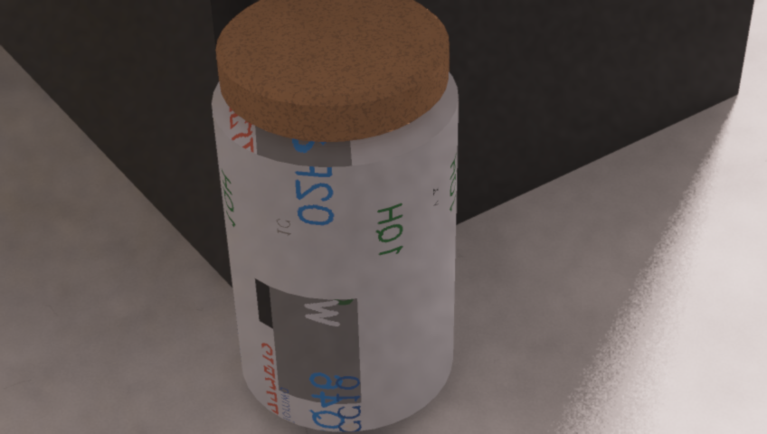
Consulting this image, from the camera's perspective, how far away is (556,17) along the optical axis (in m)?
0.495

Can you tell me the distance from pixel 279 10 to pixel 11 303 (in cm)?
17.1

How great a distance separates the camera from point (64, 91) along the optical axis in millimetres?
574

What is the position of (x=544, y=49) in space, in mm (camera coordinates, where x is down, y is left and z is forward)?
(-63, -61, 500)

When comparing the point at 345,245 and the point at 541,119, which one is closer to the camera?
the point at 345,245

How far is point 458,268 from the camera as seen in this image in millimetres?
501

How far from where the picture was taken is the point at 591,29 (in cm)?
51.0

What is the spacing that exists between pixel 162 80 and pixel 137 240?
77mm

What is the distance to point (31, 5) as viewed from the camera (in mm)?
568

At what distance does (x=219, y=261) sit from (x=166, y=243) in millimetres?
35

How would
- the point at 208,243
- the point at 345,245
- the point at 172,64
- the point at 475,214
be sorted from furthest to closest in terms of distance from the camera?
the point at 475,214 > the point at 208,243 > the point at 172,64 > the point at 345,245

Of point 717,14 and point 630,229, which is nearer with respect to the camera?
point 630,229

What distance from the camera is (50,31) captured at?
55.9cm

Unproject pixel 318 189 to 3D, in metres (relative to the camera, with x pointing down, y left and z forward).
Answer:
(-0.008, 0.018, 0.369)

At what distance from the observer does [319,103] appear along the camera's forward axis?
35.5 cm

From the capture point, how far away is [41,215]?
0.531m

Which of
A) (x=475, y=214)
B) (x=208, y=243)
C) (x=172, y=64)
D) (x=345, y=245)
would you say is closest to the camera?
(x=345, y=245)

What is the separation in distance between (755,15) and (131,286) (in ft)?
1.111

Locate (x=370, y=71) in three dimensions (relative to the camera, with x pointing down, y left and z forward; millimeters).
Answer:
(-40, 4, 364)

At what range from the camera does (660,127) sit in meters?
0.571

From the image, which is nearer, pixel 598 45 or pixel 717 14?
pixel 598 45

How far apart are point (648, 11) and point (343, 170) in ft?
0.689
